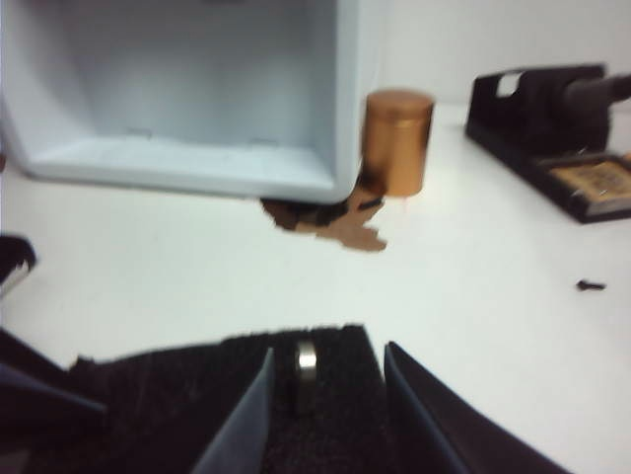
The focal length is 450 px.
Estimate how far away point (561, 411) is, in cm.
17.8
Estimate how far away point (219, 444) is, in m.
0.067
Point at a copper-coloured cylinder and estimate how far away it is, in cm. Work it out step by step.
Position in the image: (397, 123)
Edge pixels: (390, 194), (401, 90)
Span in the image = sqrt((401 - 390)**2 + (194 - 90)**2) = 105 px
Real span ~ 7.1 cm
Depth = focal length * real span / span in the image = 450 * 7.1 / 105 = 30.4 cm
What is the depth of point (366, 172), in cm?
31.6
